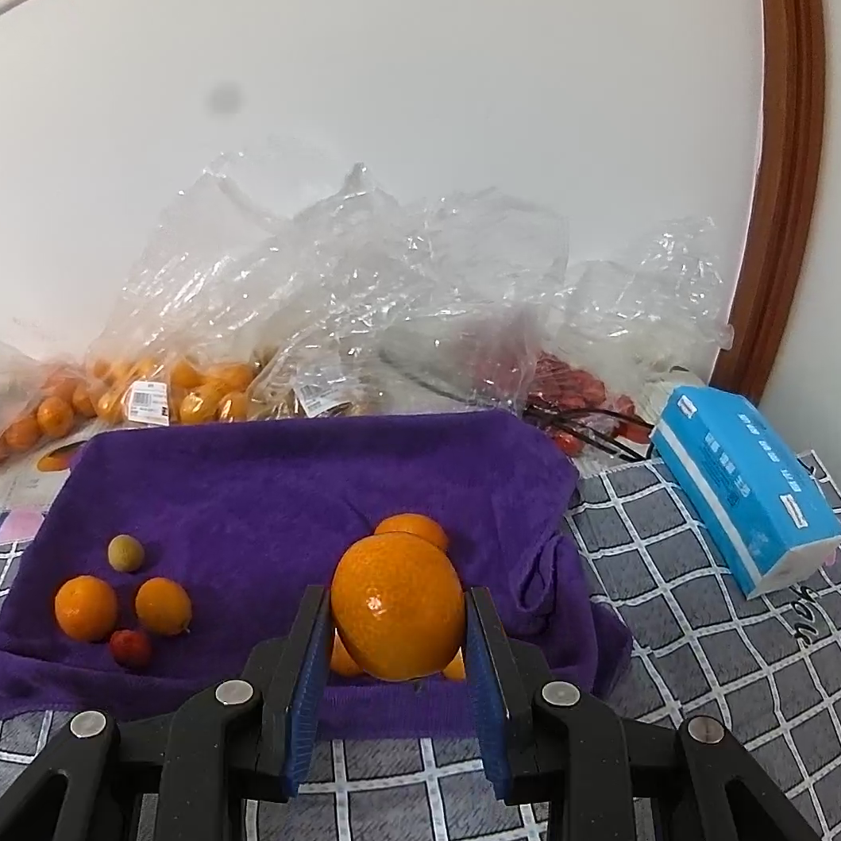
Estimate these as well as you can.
Input: Put a dot at the midpoint of the orange at pixel 395,586 and the blue tissue pack at pixel 769,518: is the orange at pixel 395,586 to the dot's left or right?
A. right
B. left
Output: B.
Input: Is it wrong to say the blue tissue pack at pixel 769,518 isn't to the right of the orange at pixel 395,586?
A. no
B. yes
Output: B.
Input: If the purple towel at pixel 249,514 were knocked straight sideways toward the closer of the photo's left and right edges, which edge would it head for, left or right?
A. right
B. left
Output: B.
